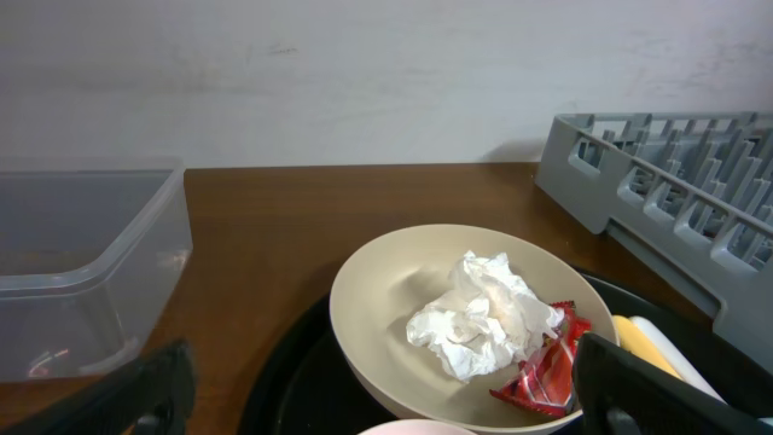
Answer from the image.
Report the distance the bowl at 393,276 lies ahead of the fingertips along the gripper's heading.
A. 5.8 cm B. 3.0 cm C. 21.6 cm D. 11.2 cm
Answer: C
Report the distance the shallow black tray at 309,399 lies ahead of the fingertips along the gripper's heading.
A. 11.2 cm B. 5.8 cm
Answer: A
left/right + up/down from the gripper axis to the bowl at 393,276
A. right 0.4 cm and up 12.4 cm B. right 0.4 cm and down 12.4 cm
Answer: B
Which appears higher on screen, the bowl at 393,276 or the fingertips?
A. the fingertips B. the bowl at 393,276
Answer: B
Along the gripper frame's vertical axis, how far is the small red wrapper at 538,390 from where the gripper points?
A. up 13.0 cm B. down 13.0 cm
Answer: B
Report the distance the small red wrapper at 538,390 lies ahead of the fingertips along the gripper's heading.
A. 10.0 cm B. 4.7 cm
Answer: A
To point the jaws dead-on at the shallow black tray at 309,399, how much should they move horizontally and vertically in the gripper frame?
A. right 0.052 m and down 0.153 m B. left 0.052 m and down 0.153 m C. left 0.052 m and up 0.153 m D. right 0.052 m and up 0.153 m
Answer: B
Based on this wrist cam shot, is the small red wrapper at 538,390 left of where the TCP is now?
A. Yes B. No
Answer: B
